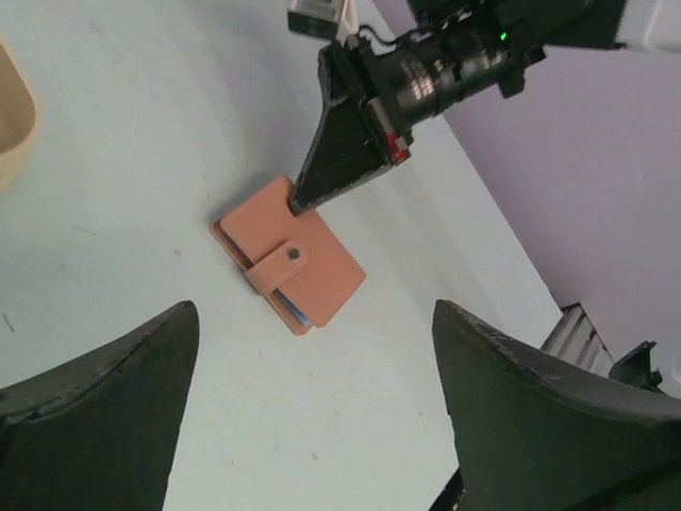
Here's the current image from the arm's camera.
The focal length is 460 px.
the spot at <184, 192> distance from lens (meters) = 0.322
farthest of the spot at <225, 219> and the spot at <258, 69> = spot at <258, 69>
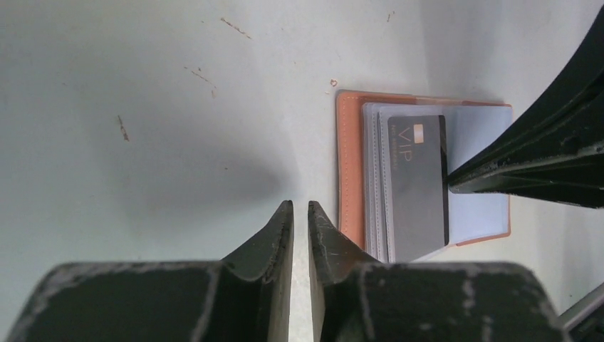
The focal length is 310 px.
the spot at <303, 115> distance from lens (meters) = 0.162
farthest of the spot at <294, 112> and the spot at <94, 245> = spot at <294, 112>
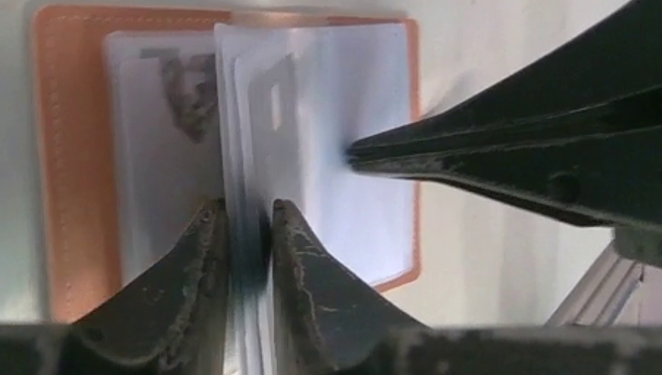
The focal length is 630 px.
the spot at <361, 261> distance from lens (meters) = 0.235
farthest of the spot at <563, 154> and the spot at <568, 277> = spot at <568, 277>
